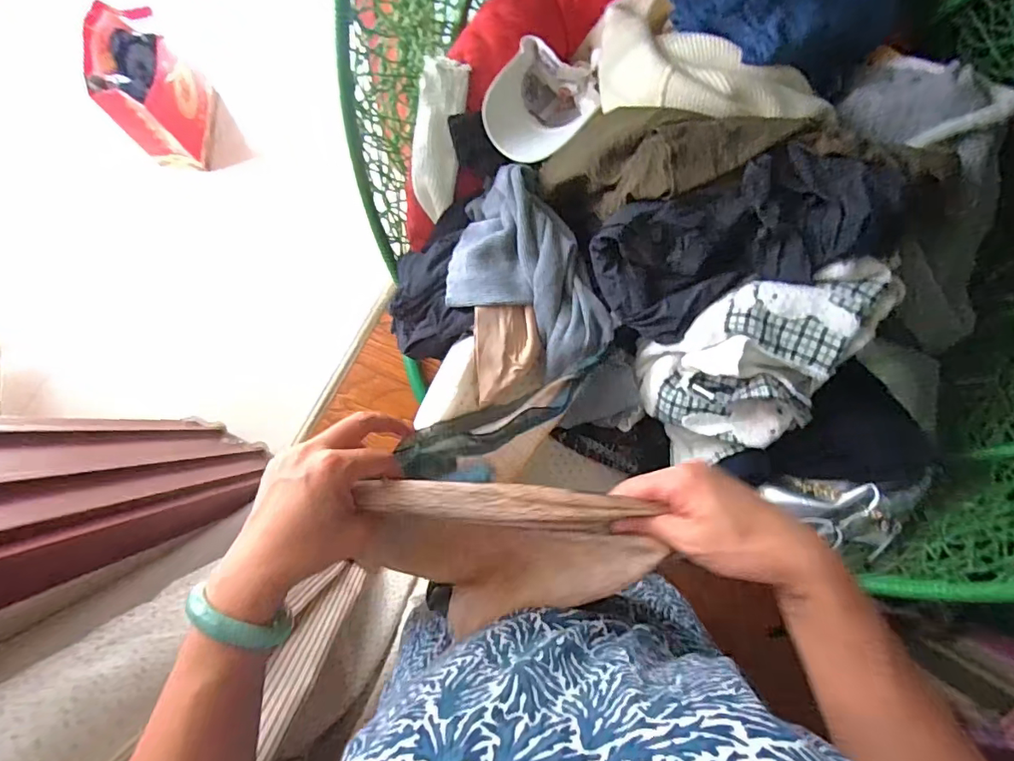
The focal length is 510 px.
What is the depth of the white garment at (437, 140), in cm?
84.7
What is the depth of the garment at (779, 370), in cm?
72.9
